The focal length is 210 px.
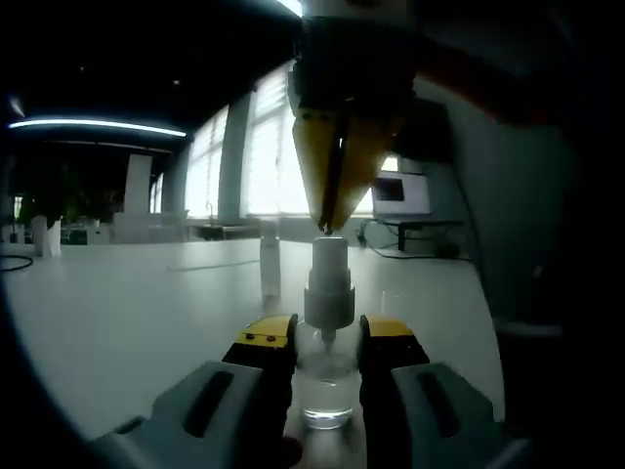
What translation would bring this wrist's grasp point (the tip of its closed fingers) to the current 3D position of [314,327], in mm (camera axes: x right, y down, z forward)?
(1, -7, -44)

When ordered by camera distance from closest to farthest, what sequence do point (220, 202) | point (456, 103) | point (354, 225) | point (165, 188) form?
1. point (456, 103)
2. point (354, 225)
3. point (220, 202)
4. point (165, 188)

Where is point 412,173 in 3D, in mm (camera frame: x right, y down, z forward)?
(507, -282, 1014)

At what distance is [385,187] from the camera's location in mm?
966

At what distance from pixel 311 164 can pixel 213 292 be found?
30.5 centimetres

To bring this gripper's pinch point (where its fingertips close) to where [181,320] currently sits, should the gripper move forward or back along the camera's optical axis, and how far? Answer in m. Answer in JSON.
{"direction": "forward", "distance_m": 0.061}

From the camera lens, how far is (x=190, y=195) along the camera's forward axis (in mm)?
3419

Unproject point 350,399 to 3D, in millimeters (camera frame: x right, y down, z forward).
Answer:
(21, 115, 100)

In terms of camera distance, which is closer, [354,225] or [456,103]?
[456,103]

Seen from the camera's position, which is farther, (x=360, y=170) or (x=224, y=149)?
(x=224, y=149)

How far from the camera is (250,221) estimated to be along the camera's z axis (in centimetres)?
220.2

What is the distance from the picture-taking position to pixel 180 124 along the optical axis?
3.14 meters

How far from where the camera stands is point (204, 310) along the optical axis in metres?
0.23

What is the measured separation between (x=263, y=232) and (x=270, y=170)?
1849 mm

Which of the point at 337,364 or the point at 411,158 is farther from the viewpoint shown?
the point at 411,158

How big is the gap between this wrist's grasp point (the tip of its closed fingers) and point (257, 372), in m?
0.07

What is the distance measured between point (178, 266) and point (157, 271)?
0.228ft

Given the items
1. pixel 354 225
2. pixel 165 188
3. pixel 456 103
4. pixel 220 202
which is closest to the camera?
pixel 456 103

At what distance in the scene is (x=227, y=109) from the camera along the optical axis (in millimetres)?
2774

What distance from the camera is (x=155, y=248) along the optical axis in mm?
712

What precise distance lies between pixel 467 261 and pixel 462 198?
0.56 m

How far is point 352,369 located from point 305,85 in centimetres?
14.1

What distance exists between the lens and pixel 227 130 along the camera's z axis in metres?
2.67

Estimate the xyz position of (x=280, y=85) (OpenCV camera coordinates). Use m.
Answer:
(-0.440, -1.624, 1.980)

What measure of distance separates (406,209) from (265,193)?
1.50 metres

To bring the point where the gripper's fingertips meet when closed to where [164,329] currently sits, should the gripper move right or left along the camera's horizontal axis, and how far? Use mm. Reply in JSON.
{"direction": "left", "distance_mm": 164}

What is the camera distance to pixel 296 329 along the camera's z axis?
0.09m
